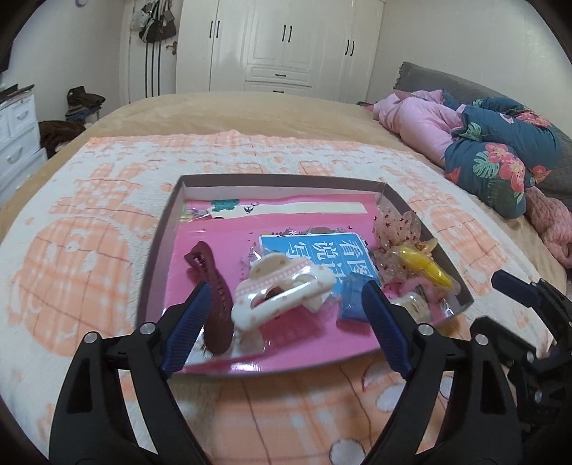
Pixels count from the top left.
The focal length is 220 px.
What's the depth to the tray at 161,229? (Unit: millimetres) 186
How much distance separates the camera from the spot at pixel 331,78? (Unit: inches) 87.0
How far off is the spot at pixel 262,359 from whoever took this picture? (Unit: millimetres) 144
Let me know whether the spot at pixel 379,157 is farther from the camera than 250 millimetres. Yes
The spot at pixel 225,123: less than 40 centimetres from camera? No
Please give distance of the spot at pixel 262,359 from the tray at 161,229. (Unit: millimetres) 146
